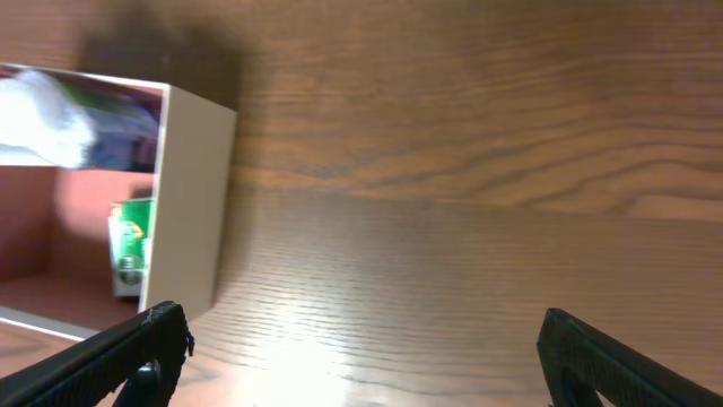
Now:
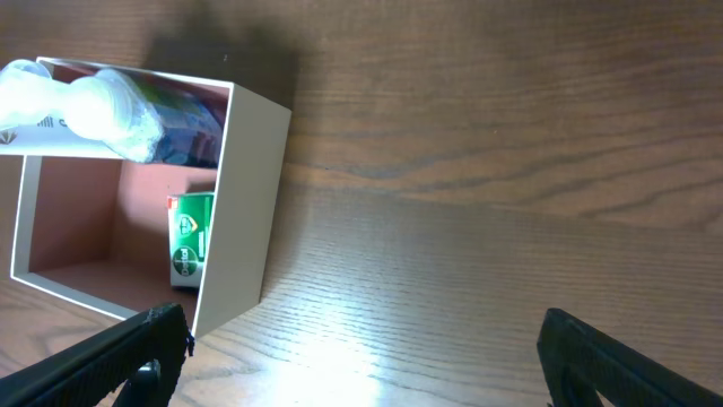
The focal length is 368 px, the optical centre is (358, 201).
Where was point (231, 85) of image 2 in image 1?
[168, 87]
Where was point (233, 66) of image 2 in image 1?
[174, 67]
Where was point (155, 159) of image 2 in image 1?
[90, 165]
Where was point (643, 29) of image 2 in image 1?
[565, 30]
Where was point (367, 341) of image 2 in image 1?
[322, 339]
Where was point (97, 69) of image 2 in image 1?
[19, 71]
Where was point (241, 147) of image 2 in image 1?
[181, 150]
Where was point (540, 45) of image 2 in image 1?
[474, 44]
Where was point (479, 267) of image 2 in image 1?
[427, 259]
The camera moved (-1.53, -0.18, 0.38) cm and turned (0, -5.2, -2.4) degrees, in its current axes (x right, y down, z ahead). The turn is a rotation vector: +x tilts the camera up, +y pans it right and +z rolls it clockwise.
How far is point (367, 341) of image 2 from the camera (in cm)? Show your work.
In image 1: (322, 339)
Lens distortion: small
Without the rotation = (322, 339) rotated by (0, 5.2, 2.4) degrees = (350, 337)
Shift in x = 350 − 367 = -17 px
Pixels from centre = 350 − 358 = -8 px
Depth = (focal length × move right − pixels from centre × move ahead) ÷ shift = (368 × (-1.53) − (-8) × 0.38) ÷ (-17) = (-563.04 − (-3.04)) ÷ (-17) = -560 ÷ (-17) = 32.9 cm
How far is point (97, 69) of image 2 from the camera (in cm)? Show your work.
In image 1: (19, 71)
Lens distortion: small
Without the rotation = (19, 71) rotated by (0, 5.2, 2.4) degrees = (81, 68)
Shift in x = 81 − 97 = -16 px
Pixels from centre = 81 − 358 = -277 px
Depth = (focal length × move right − pixels from centre × move ahead) ÷ shift = (368 × (-1.53) − (-277) × 0.38) ÷ (-16) = (-563.04 − (-105.26)) ÷ (-16) = -457.78 ÷ (-16) = 28.6 cm
